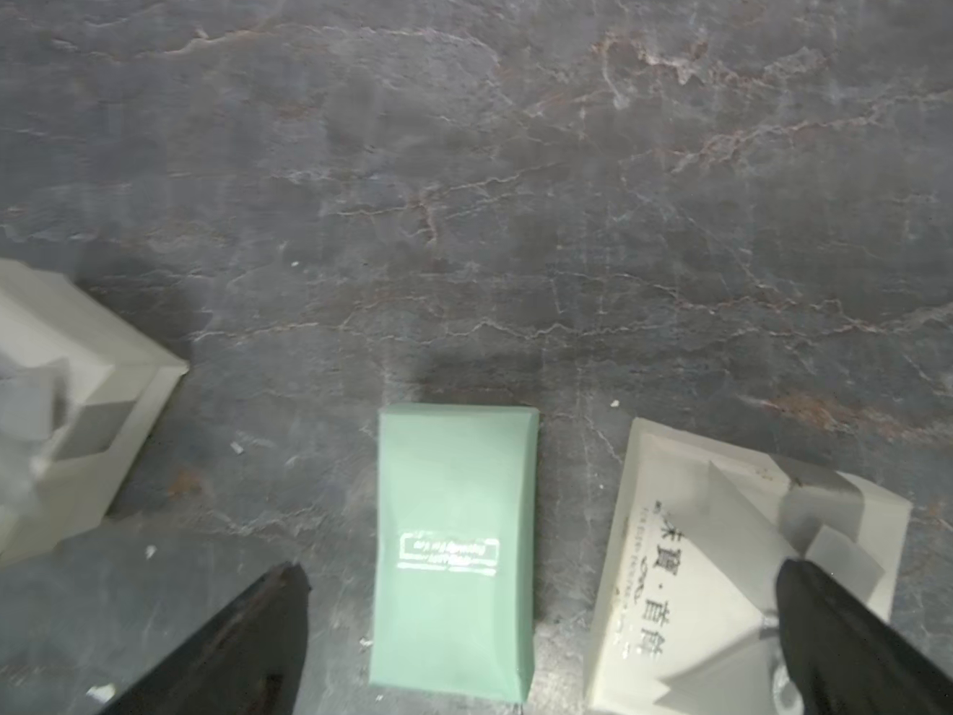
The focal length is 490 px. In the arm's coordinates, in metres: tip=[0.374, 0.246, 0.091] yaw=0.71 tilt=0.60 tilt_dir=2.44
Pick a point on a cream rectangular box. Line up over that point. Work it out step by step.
Cream rectangular box: at (661, 555)
Where the gripper would land: (573, 491)
Error right in the image ≈ 0.026 m
Error up in the image ≈ -0.008 m
Image right, in the arm's axes = (cos(yaw), sin(yaw)) = (cos(0.71), sin(0.71)) = (0.758, 0.652)
Image up, in the arm's axes = (-sin(yaw), cos(yaw)) = (-0.652, 0.758)
Move = error right × image right + error up × image up = 0.026 × (0.758, 0.652) + (-0.008) × (-0.652, 0.758) = (0.025, 0.011) m
Goal = tip + move = (0.374, 0.246) + (0.025, 0.011) = (0.399, 0.257) m
Distance to move = √(0.025² + 0.011²) = 0.027 m
Lined up already (within 0.02 m)? 0.027 ≥ 0.02, so no
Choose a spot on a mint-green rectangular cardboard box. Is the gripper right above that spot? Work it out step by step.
Mint-green rectangular cardboard box: at (455, 548)
Where the gripper would land: (573, 491)
Error right in the image ≈ -0.035 m
Error up in the image ≈ -0.011 m
Image right, in the arm's axes = (cos(yaw), sin(yaw)) = (cos(0.71), sin(0.71)) = (0.758, 0.652)
Image up, in the arm's axes = (-sin(yaw), cos(yaw)) = (-0.652, 0.758)
Move = error right × image right + error up × image up = -0.035 × (0.758, 0.652) + (-0.011) × (-0.652, 0.758) = (-0.019, -0.031) m
Goal = tip + move = (0.374, 0.246) + (-0.019, -0.031) = (0.355, 0.215) m
Distance to move = √((-0.019)² + (-0.031)²) = 0.036 m
Lined up (within 0.02 m)? 0.036 ≥ 0.02, so no
